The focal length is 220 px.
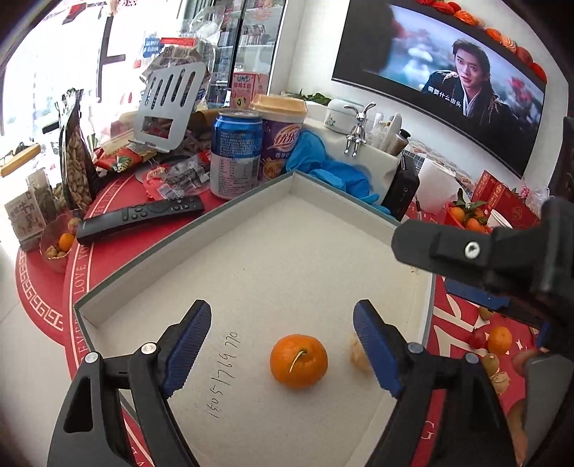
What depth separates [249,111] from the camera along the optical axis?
9.46 inches

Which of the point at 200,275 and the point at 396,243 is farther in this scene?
the point at 200,275

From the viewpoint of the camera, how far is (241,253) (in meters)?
0.20

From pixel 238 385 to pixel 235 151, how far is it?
0.22 metres

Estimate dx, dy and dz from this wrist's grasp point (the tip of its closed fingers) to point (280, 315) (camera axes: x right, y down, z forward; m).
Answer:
(-0.001, 0.019, 0.033)

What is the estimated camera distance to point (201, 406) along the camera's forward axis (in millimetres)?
102

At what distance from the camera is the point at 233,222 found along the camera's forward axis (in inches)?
8.68

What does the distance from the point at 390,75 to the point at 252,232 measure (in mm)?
1795

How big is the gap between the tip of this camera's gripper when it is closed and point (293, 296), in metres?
0.05

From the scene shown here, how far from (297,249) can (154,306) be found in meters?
0.14

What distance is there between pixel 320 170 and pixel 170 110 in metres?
0.23

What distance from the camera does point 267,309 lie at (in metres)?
0.17

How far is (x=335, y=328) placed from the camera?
162 millimetres

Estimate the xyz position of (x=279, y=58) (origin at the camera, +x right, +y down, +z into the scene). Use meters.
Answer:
(-0.018, -1.577, 1.360)

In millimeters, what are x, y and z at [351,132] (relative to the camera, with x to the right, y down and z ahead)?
(96, -155, 264)

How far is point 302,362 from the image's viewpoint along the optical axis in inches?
4.29

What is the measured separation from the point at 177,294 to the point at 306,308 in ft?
0.34

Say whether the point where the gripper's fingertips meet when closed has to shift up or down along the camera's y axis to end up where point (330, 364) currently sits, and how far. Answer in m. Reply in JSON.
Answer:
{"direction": "down", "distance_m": 0.050}

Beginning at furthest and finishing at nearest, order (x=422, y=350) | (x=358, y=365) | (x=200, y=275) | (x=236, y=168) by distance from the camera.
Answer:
1. (x=236, y=168)
2. (x=200, y=275)
3. (x=358, y=365)
4. (x=422, y=350)

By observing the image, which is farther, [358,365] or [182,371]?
[358,365]

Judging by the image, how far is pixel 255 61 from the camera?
59.23 inches

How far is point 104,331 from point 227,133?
22.5 centimetres

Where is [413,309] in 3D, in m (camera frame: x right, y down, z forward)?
(0.131, 0.063, 0.184)

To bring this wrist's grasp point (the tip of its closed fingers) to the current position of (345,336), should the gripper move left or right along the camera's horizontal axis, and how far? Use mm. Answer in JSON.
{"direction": "right", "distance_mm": 51}

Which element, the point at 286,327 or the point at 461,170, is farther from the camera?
the point at 461,170

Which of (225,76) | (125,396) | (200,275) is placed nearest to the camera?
(125,396)

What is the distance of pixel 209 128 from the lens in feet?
1.12
